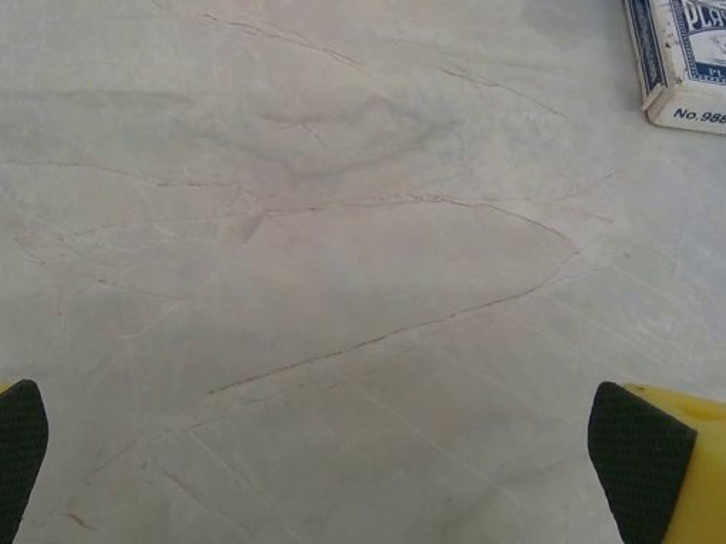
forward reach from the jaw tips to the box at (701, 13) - 0.156m.
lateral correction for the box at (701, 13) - Right.
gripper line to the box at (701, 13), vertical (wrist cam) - 0.045m up.
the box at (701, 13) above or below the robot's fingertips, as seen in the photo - Above.
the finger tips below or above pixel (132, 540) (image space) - Above.
